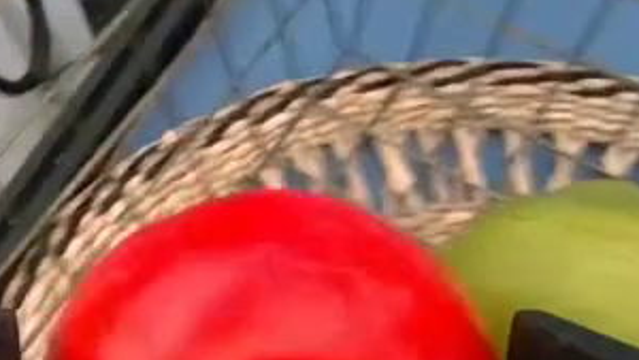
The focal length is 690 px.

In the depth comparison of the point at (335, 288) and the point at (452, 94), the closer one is the point at (335, 288).
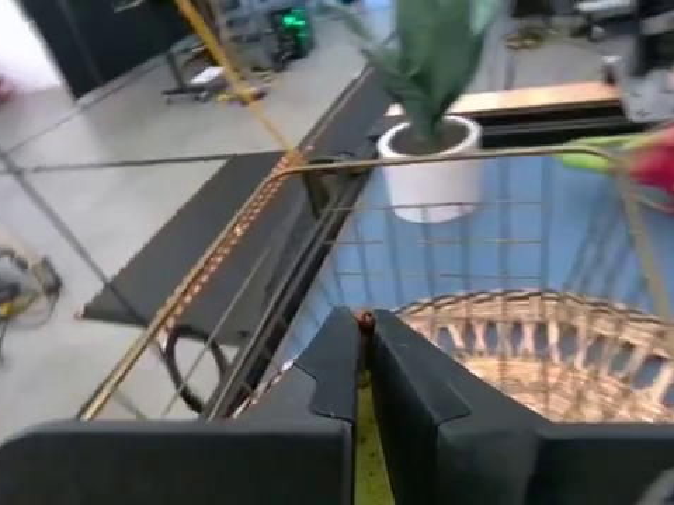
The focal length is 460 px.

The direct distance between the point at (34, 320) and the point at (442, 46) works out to 87.6 inches.
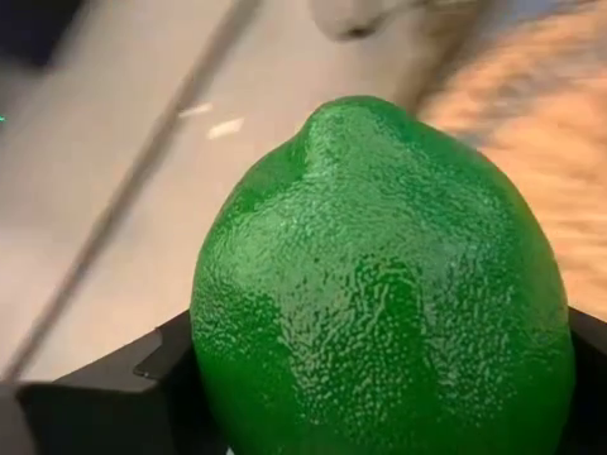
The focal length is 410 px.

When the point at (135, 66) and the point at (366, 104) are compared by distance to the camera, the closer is the point at (366, 104).
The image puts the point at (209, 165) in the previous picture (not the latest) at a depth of 113.6 inches.
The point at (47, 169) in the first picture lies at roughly 9.9 inches from the camera.
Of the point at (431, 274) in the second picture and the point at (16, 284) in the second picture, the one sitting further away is the point at (16, 284) in the second picture.
